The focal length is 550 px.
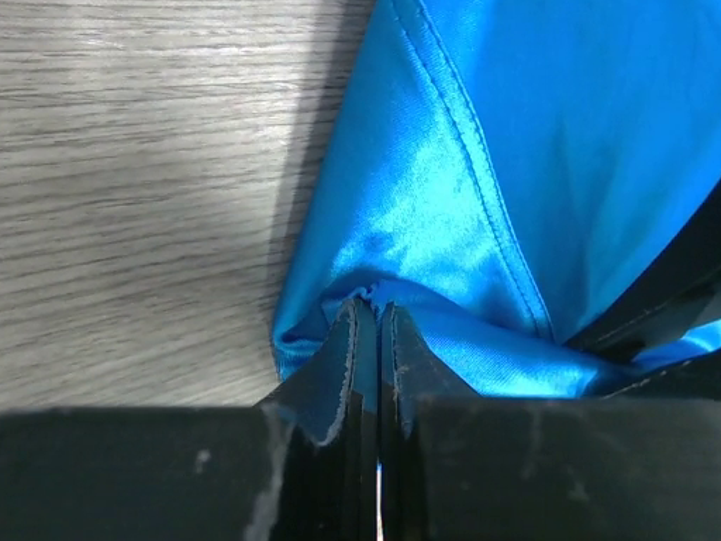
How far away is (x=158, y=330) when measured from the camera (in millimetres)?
136

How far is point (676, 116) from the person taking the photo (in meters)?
0.21

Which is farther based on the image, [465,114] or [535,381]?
[535,381]

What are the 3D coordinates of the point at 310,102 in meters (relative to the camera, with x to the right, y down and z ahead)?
(-0.012, -0.042, 0.136)

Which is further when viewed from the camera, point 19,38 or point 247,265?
point 247,265

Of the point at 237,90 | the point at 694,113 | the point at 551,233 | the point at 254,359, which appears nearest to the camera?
the point at 237,90

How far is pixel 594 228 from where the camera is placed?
20.9cm

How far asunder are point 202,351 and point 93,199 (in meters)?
0.05

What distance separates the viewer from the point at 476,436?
0.108ft

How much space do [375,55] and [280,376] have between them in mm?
89

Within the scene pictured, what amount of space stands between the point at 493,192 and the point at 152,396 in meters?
0.11

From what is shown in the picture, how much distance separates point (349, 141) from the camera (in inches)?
5.33

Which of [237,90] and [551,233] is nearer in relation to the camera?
[237,90]

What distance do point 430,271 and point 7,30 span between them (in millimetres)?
114

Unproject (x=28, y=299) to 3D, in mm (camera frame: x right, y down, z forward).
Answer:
(-70, 6, 119)

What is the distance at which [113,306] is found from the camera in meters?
0.13

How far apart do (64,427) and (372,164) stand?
0.363 ft

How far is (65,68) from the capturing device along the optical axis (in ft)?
0.35

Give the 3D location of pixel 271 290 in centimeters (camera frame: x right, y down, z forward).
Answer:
(-2.4, 0.5, 14.8)

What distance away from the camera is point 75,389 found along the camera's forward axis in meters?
0.13

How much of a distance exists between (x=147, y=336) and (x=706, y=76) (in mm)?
230

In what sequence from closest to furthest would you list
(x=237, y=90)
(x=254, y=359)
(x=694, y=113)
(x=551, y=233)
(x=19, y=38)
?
(x=19, y=38) < (x=237, y=90) < (x=254, y=359) < (x=551, y=233) < (x=694, y=113)

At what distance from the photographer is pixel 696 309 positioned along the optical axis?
0.573 ft
